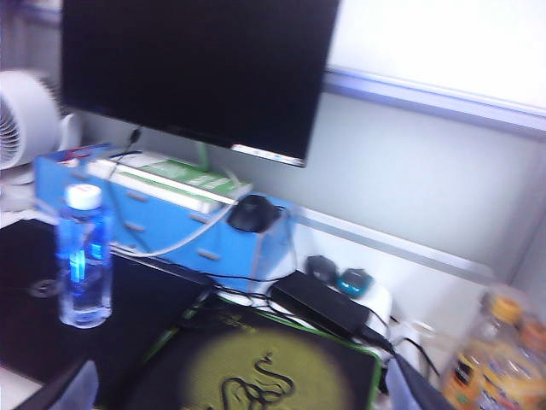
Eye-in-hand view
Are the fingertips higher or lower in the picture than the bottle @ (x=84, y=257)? Lower.
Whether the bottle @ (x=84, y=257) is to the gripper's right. Nope.
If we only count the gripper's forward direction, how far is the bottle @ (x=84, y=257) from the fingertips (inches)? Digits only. 11.5
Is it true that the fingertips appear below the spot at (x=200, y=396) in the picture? Nope.
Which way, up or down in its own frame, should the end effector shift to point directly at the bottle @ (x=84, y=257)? down
